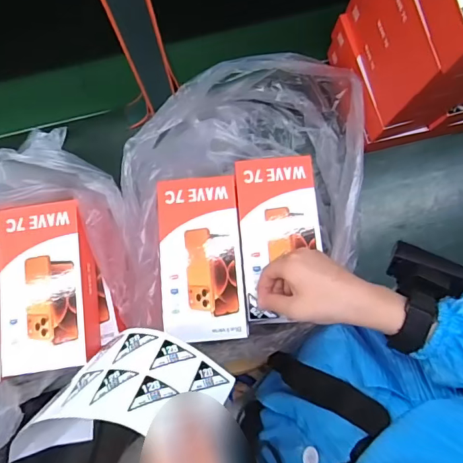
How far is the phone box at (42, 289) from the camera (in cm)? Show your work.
Endpoints: (42, 203), (51, 371)
Real span ≈ 19.3 cm
Apparent span = sqrt((51 - 42)^2 + (371 - 203)^2) = 168 px
Focal length ≈ 430 px
Depth = focal length * real span / apparent span = 430 * 19.3 / 168 = 49.4 cm
